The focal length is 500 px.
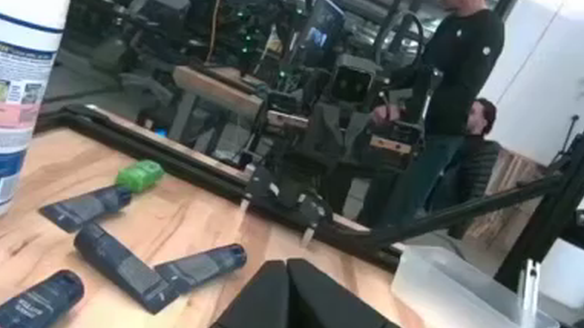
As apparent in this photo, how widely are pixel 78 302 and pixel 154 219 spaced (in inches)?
8.22

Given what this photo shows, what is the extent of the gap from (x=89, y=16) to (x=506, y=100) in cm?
356.6

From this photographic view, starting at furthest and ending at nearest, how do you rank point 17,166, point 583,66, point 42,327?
1. point 583,66
2. point 17,166
3. point 42,327

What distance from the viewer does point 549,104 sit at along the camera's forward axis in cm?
421.2

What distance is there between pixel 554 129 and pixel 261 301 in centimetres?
466.7

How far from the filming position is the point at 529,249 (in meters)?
0.735

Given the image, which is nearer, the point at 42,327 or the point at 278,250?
the point at 42,327

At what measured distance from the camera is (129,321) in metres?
0.390

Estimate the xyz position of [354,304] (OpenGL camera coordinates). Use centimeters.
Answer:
(1.0, -2.3, -8.2)

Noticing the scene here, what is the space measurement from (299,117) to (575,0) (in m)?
4.236

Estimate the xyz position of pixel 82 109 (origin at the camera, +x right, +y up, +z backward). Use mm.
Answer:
(-366, 95, -836)

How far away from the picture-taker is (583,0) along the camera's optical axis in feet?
13.298

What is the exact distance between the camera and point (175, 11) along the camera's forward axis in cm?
406.6

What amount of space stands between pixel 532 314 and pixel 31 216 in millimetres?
640

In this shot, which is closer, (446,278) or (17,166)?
(17,166)

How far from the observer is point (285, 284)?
0.298ft

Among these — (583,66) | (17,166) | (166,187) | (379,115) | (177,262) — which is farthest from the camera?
(583,66)

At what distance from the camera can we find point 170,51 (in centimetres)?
414.5

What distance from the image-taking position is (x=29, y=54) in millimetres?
378

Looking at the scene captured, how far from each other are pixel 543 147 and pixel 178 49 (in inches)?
122.77

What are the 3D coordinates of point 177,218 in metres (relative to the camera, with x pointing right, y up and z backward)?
(-0.146, -0.069, -0.614)

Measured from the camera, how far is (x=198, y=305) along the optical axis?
0.452 meters

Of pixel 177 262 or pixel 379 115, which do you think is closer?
pixel 177 262
